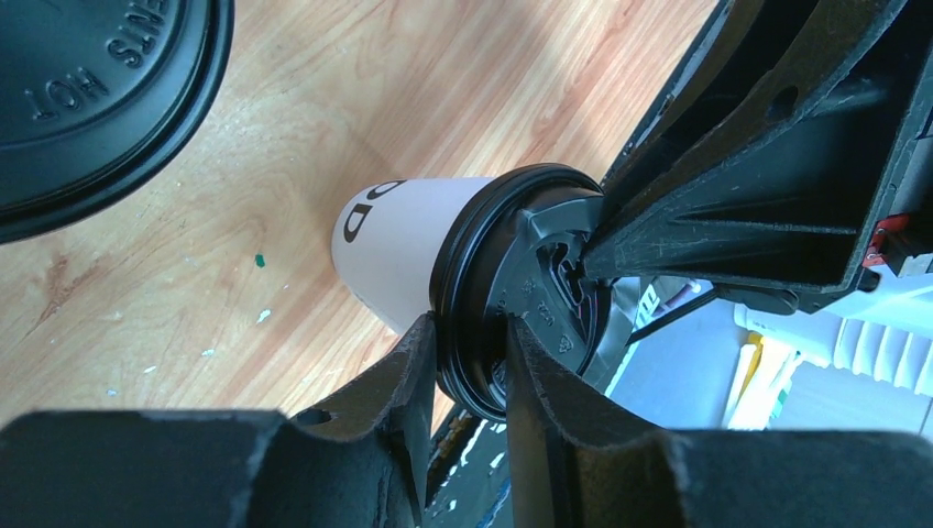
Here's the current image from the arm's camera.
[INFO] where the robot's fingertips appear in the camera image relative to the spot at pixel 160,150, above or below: Below.
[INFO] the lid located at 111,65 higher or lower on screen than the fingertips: Higher.
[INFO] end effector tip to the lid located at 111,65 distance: 0.11 meters.
